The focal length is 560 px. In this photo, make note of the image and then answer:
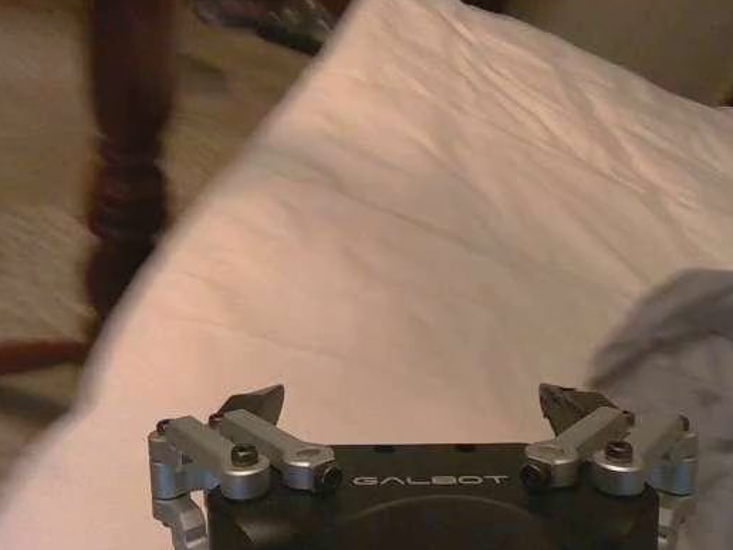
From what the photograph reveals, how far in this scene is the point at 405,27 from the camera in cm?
110.3

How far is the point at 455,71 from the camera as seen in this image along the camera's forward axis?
3.135ft

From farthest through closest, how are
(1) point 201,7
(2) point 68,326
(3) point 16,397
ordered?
(1) point 201,7, (2) point 68,326, (3) point 16,397

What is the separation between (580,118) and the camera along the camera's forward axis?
958 mm

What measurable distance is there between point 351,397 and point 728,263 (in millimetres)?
580

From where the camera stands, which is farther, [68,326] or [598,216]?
[68,326]

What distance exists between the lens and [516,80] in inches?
41.19

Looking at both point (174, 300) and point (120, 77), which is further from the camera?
point (120, 77)

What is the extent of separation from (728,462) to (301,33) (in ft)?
9.140

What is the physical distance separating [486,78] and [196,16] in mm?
2074

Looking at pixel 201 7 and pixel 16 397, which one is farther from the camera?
pixel 201 7

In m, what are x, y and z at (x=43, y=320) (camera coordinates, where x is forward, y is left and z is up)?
(1.085, 0.618, -0.087)

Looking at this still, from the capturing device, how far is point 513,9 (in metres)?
3.250

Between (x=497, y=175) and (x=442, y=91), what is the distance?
237 mm

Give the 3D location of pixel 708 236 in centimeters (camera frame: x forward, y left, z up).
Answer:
(71.4, -44.7, 5.0)

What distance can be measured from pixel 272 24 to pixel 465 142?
2409 millimetres

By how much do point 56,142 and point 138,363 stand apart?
1504 mm

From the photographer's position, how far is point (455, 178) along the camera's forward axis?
60.4 centimetres

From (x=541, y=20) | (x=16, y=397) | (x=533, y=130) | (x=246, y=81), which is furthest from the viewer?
(x=541, y=20)

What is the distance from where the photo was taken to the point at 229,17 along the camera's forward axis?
270.8 cm

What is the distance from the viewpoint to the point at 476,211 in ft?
1.866

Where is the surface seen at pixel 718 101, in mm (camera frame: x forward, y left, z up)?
(3433, -2225, 1097)

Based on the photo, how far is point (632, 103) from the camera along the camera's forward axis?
48.14 inches
